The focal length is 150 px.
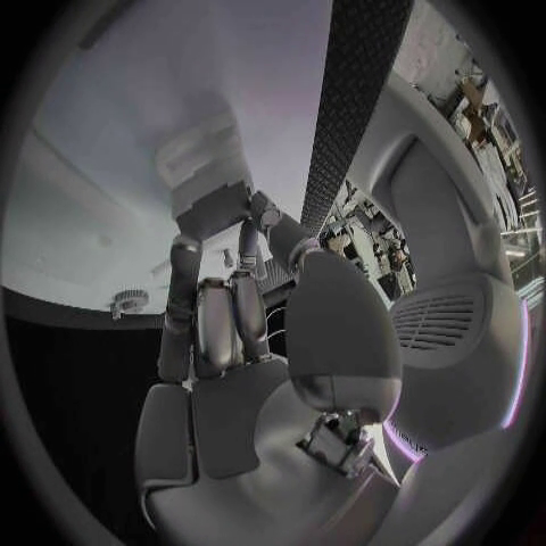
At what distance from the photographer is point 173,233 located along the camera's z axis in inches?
5.65

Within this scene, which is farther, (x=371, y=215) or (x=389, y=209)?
(x=371, y=215)

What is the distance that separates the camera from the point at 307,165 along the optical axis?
14.0 cm

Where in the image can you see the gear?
(127, 300)

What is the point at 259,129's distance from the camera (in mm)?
91

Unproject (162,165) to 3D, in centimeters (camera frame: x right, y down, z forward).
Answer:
(-7.3, -5.8, 8.0)

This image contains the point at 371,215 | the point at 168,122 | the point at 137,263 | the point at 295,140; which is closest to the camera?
the point at 168,122

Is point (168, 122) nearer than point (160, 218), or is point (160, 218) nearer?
point (168, 122)

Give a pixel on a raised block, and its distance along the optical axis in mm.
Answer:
(209, 183), 103 mm

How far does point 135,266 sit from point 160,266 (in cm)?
3.5

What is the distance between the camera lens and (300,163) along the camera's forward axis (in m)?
0.134

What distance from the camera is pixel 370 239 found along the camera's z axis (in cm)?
267.8

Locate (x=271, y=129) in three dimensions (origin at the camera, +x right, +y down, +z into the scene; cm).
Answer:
(0.2, -8.4, 9.4)

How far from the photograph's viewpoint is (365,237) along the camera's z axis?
2.681m

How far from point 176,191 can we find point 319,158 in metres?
0.137

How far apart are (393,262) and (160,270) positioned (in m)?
3.259

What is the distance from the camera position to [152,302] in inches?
10.32

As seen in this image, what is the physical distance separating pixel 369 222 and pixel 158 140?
2684mm

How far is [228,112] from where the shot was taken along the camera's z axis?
7.3 cm
